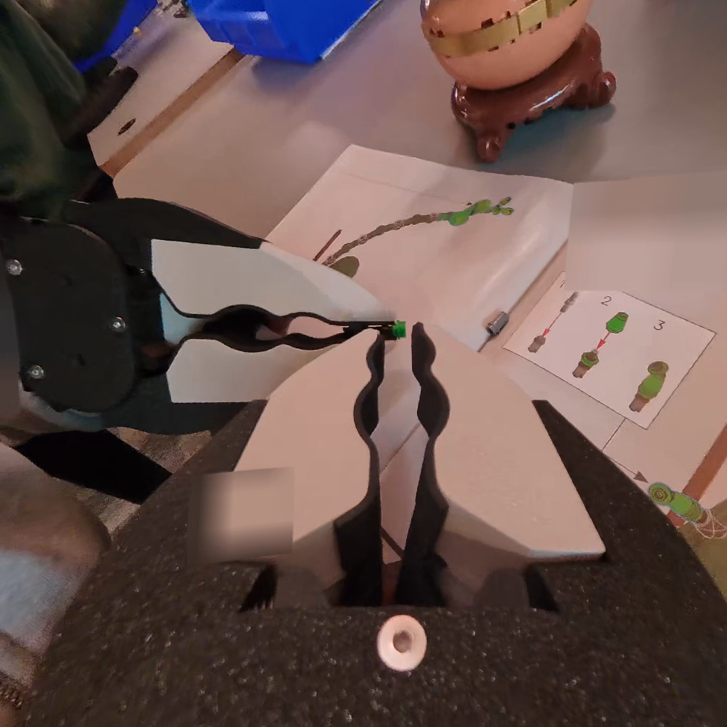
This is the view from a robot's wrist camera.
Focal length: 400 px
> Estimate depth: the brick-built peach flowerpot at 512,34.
17 centimetres
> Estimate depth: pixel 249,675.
5 centimetres
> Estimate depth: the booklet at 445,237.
21 centimetres
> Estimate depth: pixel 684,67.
18 centimetres
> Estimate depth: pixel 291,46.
41 centimetres
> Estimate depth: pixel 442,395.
9 centimetres
